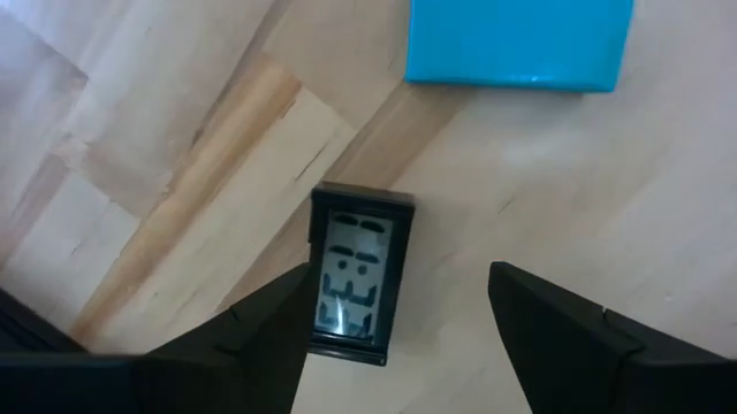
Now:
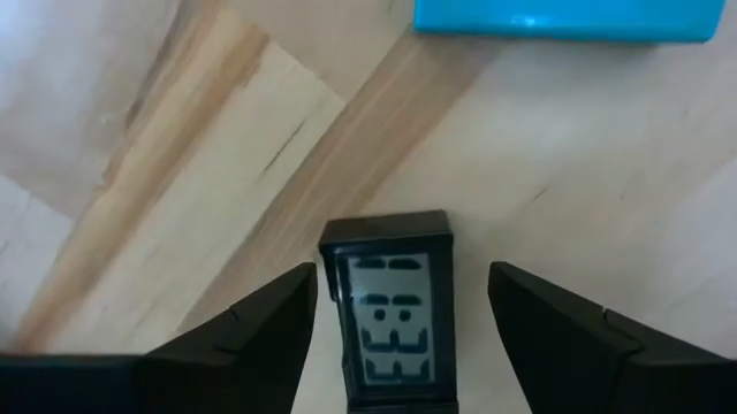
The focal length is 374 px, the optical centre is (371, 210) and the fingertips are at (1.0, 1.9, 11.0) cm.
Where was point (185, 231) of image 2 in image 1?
[228, 230]
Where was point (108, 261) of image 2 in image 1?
[163, 254]
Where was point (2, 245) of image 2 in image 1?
[81, 241]
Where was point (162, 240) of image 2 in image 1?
[209, 237]
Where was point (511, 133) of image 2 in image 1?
[482, 157]
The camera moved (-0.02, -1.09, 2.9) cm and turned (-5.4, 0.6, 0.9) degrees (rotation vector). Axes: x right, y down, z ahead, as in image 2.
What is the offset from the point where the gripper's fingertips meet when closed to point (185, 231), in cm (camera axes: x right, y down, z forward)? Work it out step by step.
In image 1: (228, 230)
Lens distortion: small
Corrected for the turn = (228, 230) rotated by (5.4, -0.6, -0.9) degrees = (224, 197)
Disparity in x = 224 - 185 = 39 px
Pixels from centre = 224 - 371 = -147 px
Depth = (focal length * move right - pixels from centre * move ahead) / disparity = (374 * (-0.02) - (-147) * 2.9) / 39 = (-7.48 - (-426.3)) / 39 = 418.82 / 39 = 10.7 cm
Right of the camera = (x - centre x) * depth / focal length = (185 - 371) * 10.7 / 374 = -5.3 cm
Down from the camera = (y - centre y) * depth / focal length = (231 - 210) * 10.7 / 374 = 0.6 cm
Offset = (right, down, depth) - fingertips = (-5.3, 0.6, 10.7) - (1.0, 1.9, 11.0) = (-6.3, -1.3, -0.3) cm
Between the fingers? no
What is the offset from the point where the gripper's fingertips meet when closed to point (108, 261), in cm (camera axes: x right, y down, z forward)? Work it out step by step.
In image 1: (163, 254)
Lens distortion: small
Corrected for the turn = (163, 254) rotated by (5.4, -0.6, -0.9) degrees = (160, 222)
Disparity in x = 160 - 108 = 52 px
Pixels from centre = 160 - 371 = -211 px
Depth = (focal length * move right - pixels from centre * move ahead) / disparity = (374 * (-0.02) - (-211) * 2.9) / 52 = (-7.48 - (-611.9)) / 52 = 604.42 / 52 = 11.6 cm
Right of the camera = (x - centre x) * depth / focal length = (108 - 371) * 11.6 / 374 = -8.2 cm
Down from the camera = (y - centre y) * depth / focal length = (261 - 210) * 11.6 / 374 = 1.6 cm
Offset = (right, down, depth) - fingertips = (-8.2, 1.6, 11.6) - (1.0, 1.9, 11.0) = (-9.2, -0.3, 0.6) cm
Between the fingers? no
